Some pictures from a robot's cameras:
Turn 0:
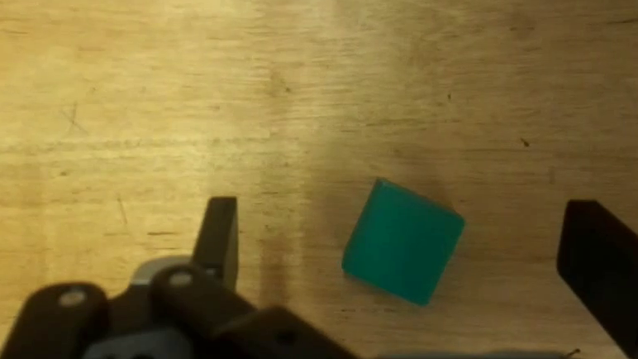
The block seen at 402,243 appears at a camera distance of 8.3 inches.
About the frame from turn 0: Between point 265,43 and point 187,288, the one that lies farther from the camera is point 265,43.
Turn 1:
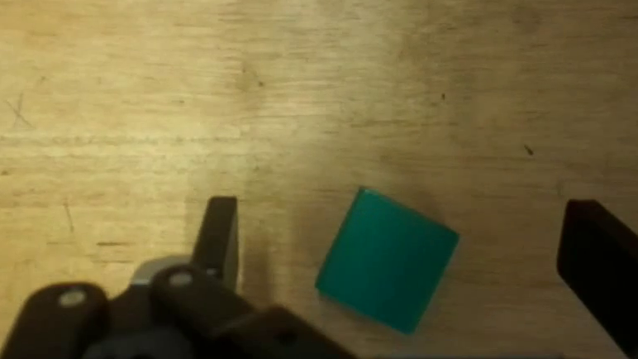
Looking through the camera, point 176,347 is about 4.5 inches away.
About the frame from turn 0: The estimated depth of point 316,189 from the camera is 9.4 inches.
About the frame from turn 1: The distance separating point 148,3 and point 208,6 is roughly 0.9 inches.
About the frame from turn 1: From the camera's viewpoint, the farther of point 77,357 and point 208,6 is point 208,6.
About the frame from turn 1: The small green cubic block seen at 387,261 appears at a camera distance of 7.1 inches.
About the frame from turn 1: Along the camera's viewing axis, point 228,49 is 8.2 inches out.
